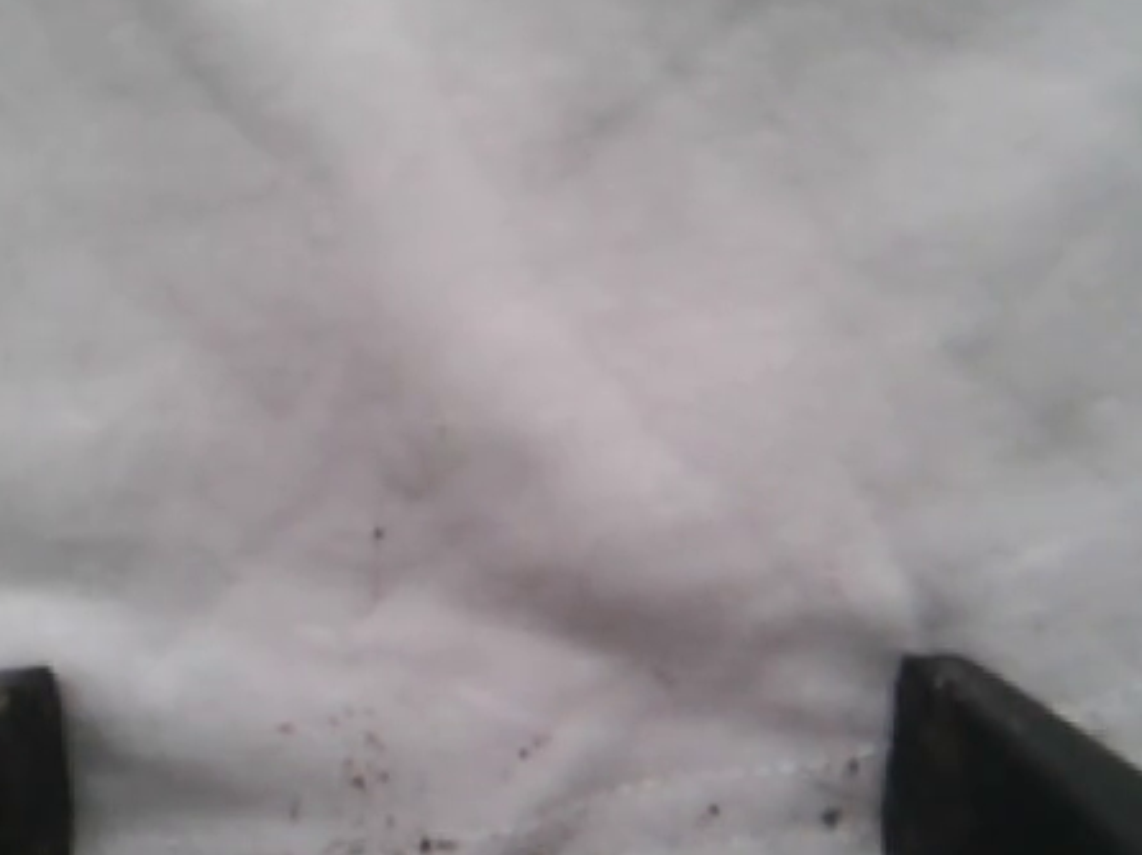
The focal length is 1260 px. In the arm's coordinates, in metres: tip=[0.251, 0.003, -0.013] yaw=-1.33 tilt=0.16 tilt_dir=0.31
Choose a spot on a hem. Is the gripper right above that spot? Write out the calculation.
Hem: at (677, 820)
Going straight down, the gripper lands at: (484, 754)
Offset right in the picture ≈ 0.019 m
Offset up in the picture ≈ -0.007 m
Picture right, in the arm's axes = (cos(yaw), sin(yaw)) = (cos(-1.33), sin(-1.33)) = (0.238, -0.971)
Picture up, in the arm's axes = (-sin(yaw), cos(yaw)) = (0.971, 0.238)
Move = offset right × picture right + offset up × picture up = 0.019 × (0.238, -0.971) + (-0.007) × (0.971, 0.238) = (-0.002, -0.020) m
Goal = tip + move = (0.251, 0.003) + (-0.002, -0.020) = (0.249, -0.017) m
Length of the move = √((-0.002)² + (-0.020)²) = 0.02010 m
Lined up (within 0.02 m)? 0.02010 ≥ 0.02, so no
